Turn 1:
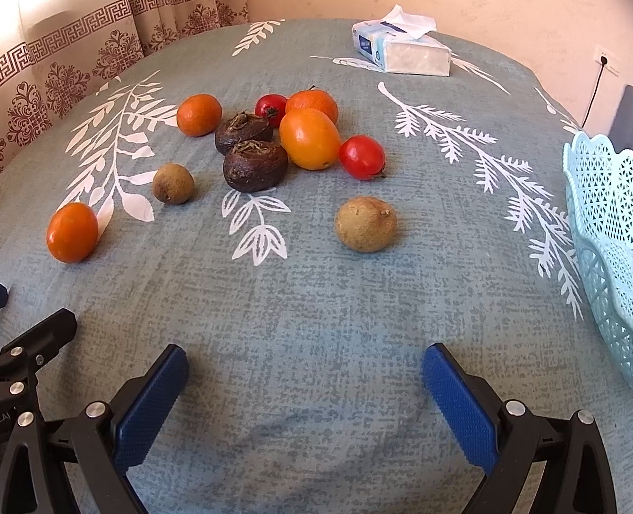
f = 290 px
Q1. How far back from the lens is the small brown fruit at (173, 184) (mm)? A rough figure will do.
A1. 151

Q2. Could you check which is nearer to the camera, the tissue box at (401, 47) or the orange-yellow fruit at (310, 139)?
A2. orange-yellow fruit

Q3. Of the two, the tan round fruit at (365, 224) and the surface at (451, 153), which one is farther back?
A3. surface at (451, 153)

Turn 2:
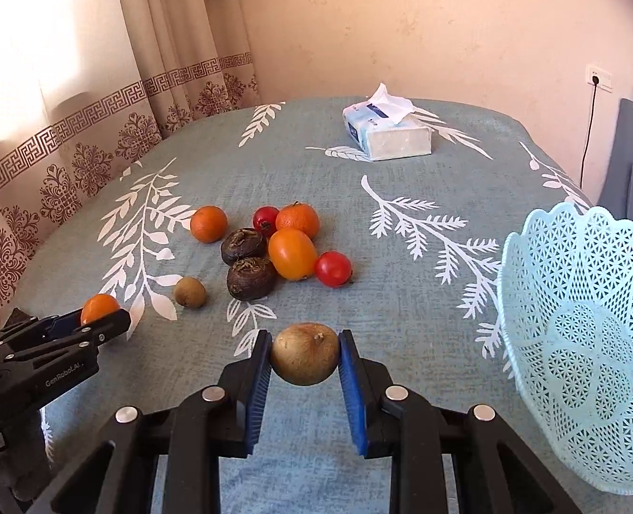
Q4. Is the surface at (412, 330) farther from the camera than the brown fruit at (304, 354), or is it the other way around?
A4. surface at (412, 330)

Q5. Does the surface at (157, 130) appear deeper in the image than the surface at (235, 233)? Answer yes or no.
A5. Yes

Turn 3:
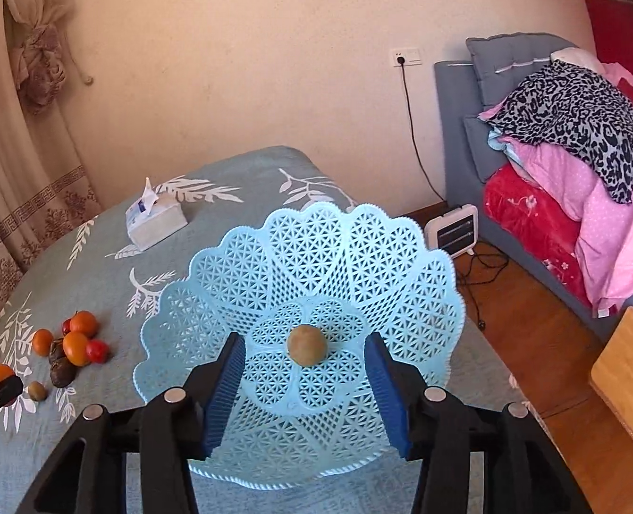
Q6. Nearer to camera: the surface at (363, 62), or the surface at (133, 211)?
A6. surface at (133, 211)

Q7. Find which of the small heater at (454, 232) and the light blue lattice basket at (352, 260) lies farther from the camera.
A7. small heater

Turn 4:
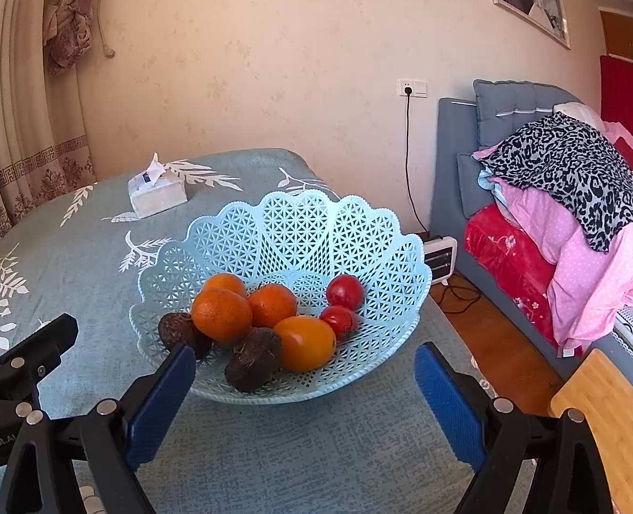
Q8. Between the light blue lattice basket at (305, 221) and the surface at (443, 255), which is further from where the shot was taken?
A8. surface at (443, 255)

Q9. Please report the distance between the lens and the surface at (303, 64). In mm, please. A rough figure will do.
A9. 1052

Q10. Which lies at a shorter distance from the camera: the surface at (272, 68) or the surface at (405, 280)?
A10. surface at (405, 280)

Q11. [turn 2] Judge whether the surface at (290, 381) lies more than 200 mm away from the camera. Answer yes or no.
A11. No

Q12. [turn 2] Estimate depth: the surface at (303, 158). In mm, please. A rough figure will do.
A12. 384

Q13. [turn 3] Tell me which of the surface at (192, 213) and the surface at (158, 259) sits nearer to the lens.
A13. surface at (158, 259)

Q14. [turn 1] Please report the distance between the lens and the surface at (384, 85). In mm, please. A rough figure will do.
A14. 256

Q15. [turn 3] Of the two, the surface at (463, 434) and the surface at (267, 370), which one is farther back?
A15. surface at (267, 370)

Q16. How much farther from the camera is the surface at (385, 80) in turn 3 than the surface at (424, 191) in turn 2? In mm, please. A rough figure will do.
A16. 844

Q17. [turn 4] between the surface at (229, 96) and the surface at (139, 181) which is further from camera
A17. surface at (229, 96)

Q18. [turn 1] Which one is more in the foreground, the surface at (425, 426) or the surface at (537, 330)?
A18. surface at (425, 426)

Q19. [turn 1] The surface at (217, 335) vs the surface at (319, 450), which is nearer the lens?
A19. surface at (319, 450)

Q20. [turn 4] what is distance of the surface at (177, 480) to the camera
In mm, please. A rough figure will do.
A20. 111

